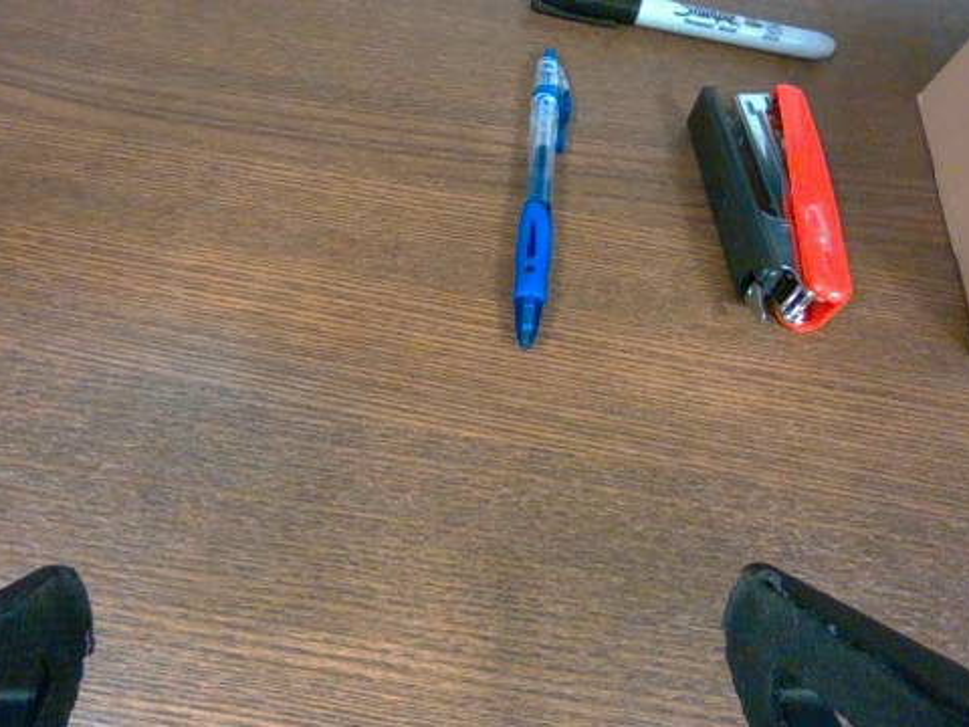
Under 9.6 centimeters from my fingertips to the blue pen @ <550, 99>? No
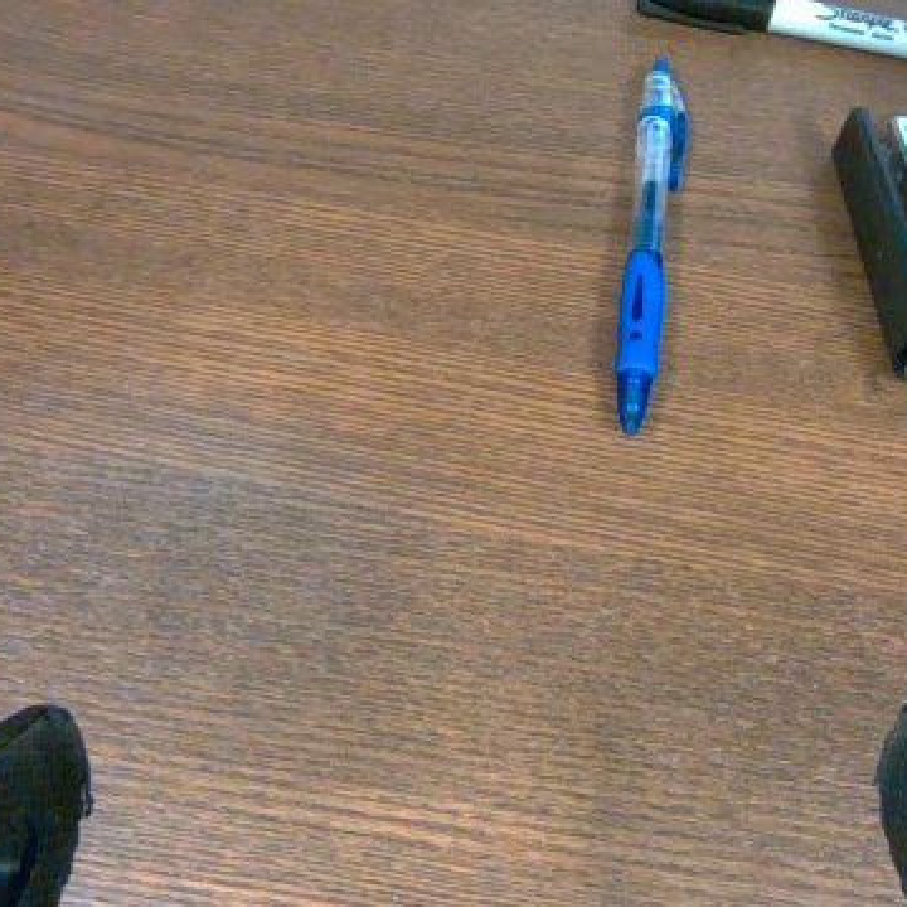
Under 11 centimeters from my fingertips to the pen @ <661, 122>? No
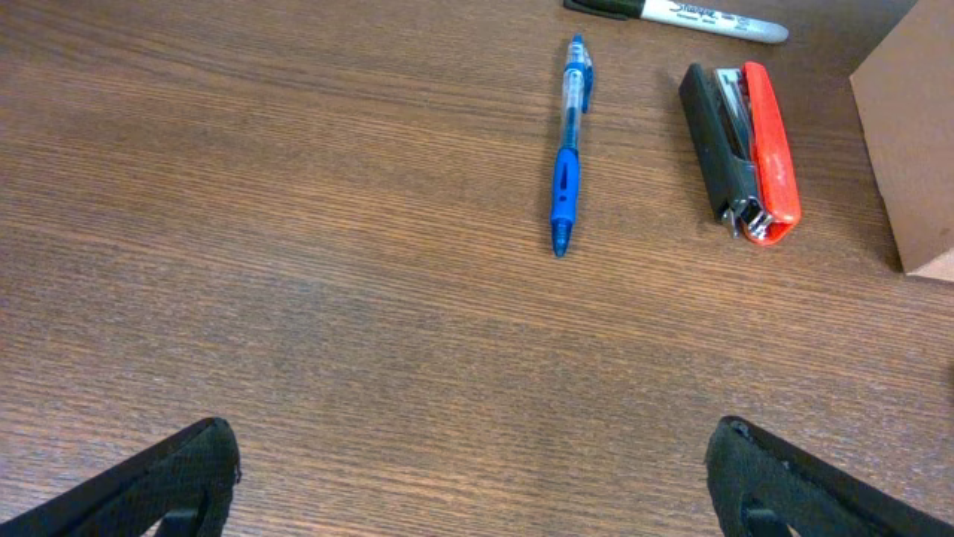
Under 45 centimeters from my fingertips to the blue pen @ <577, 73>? Yes
